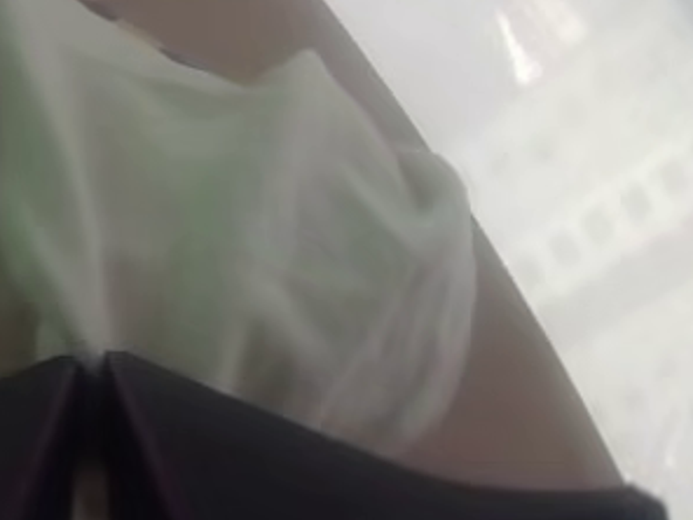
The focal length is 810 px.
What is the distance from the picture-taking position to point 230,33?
340mm

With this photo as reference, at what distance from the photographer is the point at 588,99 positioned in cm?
59.1

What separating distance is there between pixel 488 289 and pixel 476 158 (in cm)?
26.3

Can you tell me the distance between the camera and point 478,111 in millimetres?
630

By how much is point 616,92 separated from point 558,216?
10.6cm

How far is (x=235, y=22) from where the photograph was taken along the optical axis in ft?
1.14

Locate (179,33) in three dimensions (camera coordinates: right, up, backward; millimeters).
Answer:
(-66, 92, -314)

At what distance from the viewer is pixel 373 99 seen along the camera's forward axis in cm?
39.7

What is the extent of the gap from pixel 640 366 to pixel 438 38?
30.8cm

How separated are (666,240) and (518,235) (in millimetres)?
122

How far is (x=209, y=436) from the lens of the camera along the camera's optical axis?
0.07 metres

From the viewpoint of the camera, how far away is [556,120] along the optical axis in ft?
1.99

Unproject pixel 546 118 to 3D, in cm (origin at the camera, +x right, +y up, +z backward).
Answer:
(15.9, 10.3, -60.8)

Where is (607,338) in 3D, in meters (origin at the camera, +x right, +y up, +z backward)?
(0.215, -0.066, -0.629)

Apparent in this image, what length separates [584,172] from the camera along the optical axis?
608 mm

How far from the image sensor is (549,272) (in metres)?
0.64
